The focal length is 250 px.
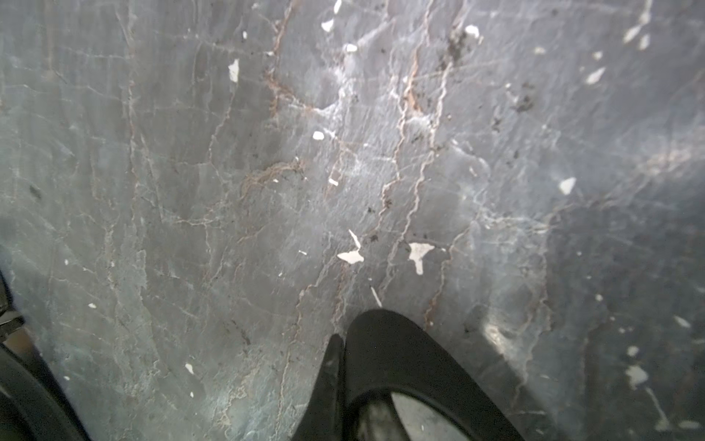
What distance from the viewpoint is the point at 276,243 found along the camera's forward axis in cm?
9.5

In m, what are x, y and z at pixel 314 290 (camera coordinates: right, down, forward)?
(-0.014, 0.028, 0.095)

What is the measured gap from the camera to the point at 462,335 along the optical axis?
0.083m

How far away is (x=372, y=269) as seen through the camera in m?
0.087

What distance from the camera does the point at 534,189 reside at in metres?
0.069

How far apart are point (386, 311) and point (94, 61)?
15.0 cm

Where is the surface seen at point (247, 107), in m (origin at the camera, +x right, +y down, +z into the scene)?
(-0.037, -0.035, 0.087)

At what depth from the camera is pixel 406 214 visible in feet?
0.262

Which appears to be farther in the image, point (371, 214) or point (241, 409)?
point (241, 409)

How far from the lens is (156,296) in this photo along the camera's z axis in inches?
4.69

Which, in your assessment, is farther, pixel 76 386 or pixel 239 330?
pixel 76 386

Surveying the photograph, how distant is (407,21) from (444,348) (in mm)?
97

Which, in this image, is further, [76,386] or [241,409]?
[76,386]

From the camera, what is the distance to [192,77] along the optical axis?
0.090 meters

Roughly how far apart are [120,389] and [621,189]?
0.797ft

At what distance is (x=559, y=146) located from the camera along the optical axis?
0.216ft

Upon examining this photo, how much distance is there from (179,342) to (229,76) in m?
0.118
